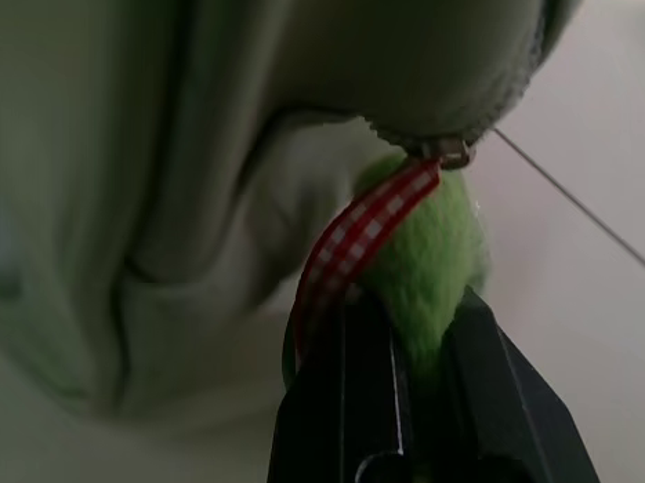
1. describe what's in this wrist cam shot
A black gripper is around a fuzzy green item with a checked ribbon, next to some pale greyish-green fabric, with a plain light surface behind.
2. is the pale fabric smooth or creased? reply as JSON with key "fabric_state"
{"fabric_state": "creased"}
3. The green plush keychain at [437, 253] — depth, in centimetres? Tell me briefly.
Close to 7.2 cm.
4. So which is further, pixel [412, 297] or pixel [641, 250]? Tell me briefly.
Pixel [641, 250], by depth.
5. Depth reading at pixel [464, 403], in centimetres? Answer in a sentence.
That's 6.0 cm.
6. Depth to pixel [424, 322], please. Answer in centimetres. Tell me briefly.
Somewhere near 6.8 cm.
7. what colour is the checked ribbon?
red and white
